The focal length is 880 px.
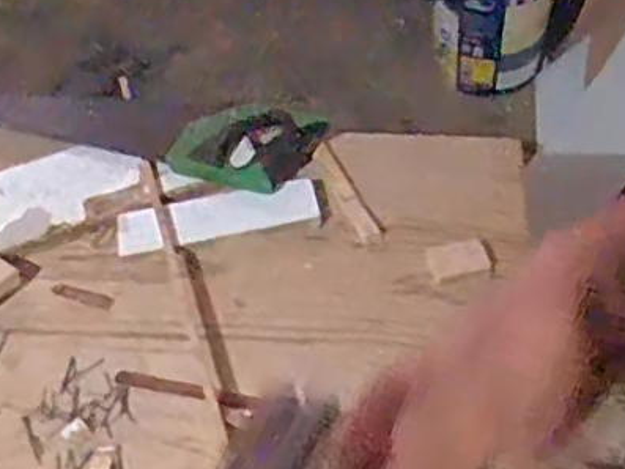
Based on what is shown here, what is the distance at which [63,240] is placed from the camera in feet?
3.047

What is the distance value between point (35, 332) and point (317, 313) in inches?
10.81

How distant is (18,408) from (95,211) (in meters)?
0.223

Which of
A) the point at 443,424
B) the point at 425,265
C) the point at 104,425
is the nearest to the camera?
the point at 443,424

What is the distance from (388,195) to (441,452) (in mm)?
694

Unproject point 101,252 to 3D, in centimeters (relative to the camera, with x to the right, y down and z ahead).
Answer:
(-21.8, 1.8, 92.2)

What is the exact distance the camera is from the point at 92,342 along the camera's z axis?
85.5 centimetres

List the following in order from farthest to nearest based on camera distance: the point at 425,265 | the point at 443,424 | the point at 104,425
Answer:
the point at 425,265 → the point at 104,425 → the point at 443,424

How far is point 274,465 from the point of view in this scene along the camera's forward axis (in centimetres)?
25.5

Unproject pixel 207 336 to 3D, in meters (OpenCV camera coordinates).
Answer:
(-0.100, 0.096, 0.848)

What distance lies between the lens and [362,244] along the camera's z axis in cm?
92.3

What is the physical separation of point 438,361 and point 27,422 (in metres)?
0.619

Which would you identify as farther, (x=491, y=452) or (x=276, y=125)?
(x=276, y=125)

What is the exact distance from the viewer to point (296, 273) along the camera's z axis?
2.927 ft

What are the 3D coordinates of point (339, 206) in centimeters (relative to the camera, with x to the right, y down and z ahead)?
(2.9, -3.0, 94.6)

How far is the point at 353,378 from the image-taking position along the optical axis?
80.8cm

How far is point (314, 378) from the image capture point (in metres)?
0.810

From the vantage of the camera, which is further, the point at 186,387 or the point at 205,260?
the point at 205,260

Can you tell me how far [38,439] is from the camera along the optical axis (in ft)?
2.614

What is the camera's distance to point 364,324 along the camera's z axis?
2.760ft

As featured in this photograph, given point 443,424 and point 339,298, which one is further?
point 339,298

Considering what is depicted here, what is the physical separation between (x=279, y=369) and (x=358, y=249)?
0.168 m

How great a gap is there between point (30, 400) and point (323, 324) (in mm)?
276
